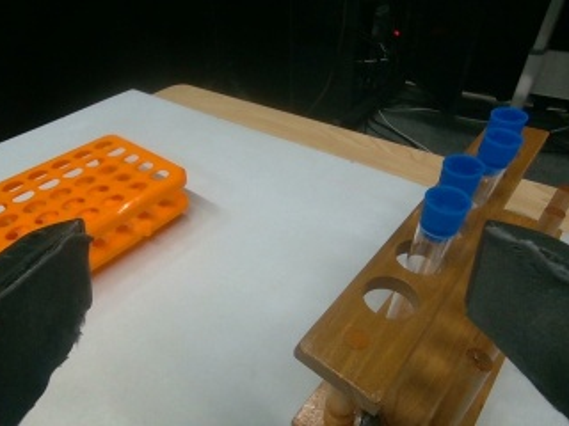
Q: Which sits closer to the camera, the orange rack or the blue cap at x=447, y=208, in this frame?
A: The blue cap.
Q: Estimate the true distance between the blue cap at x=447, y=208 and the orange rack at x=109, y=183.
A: ~25.5 cm.
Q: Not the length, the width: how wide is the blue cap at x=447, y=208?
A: ~1.5 cm.
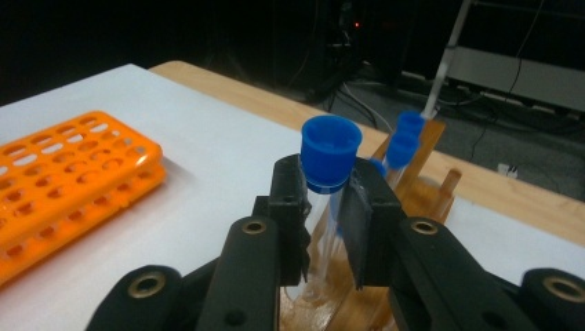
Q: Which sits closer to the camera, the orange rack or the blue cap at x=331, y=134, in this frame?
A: The blue cap.
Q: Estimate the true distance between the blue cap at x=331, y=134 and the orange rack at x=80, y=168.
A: ~27.8 cm.
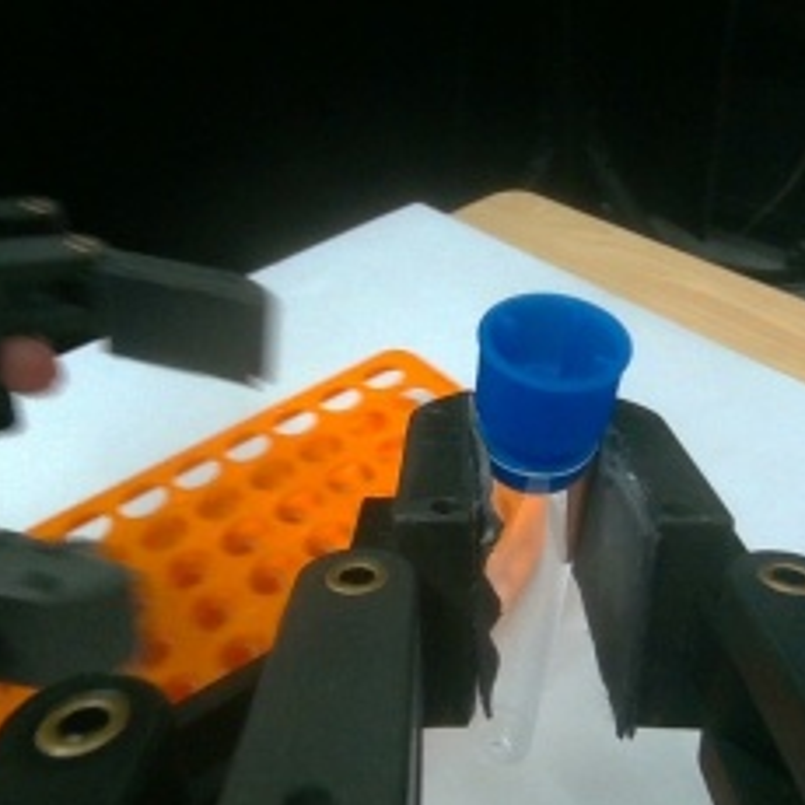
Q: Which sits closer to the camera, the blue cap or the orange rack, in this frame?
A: The blue cap.
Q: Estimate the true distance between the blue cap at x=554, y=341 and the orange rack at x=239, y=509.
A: ~23.2 cm.
